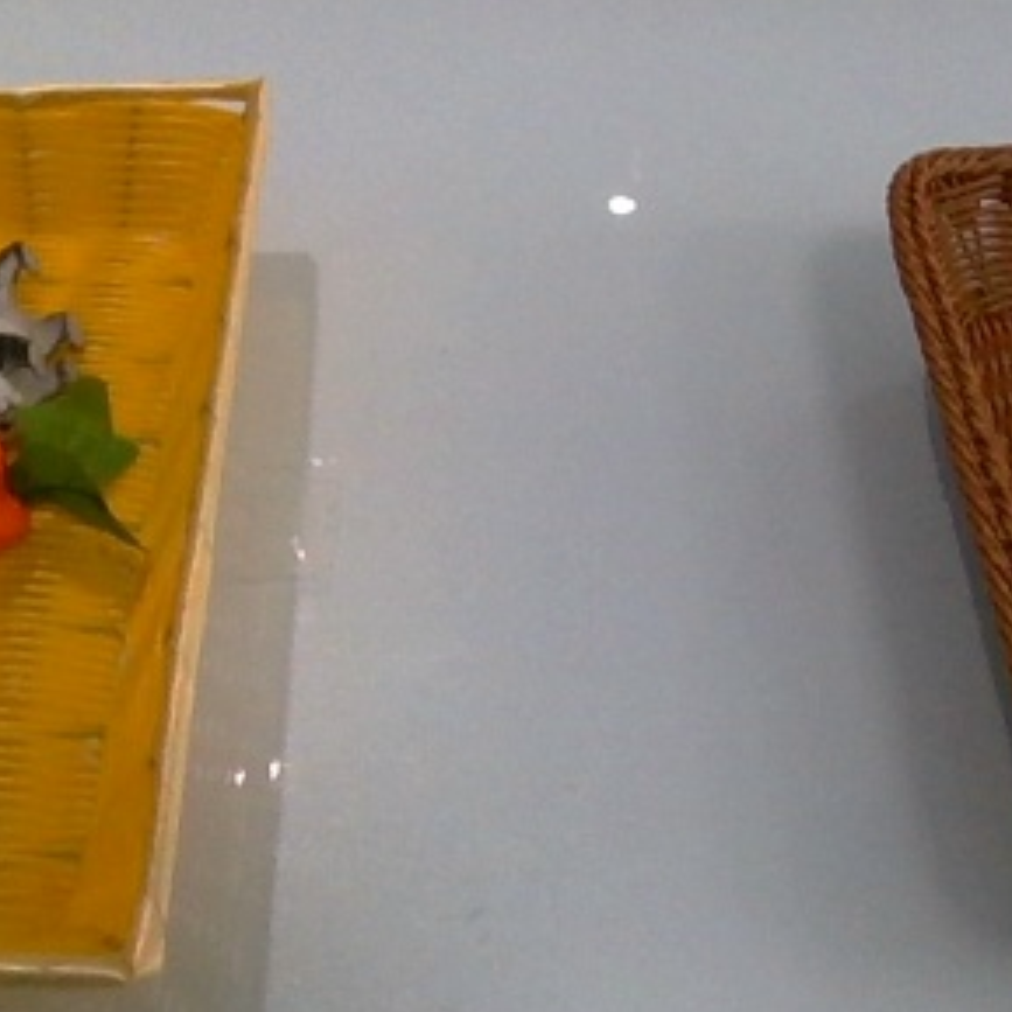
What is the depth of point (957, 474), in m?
0.45
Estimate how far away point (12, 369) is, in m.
0.52
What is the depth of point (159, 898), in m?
0.36
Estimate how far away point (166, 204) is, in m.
0.60
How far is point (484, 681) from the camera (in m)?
0.49
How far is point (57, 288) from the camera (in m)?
0.57
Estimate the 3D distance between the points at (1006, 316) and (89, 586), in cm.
38.5
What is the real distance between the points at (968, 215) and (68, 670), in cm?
39.9
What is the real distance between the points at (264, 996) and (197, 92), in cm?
39.2
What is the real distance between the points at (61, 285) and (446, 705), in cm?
25.3
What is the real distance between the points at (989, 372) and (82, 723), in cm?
36.8
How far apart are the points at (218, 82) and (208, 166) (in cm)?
3.8
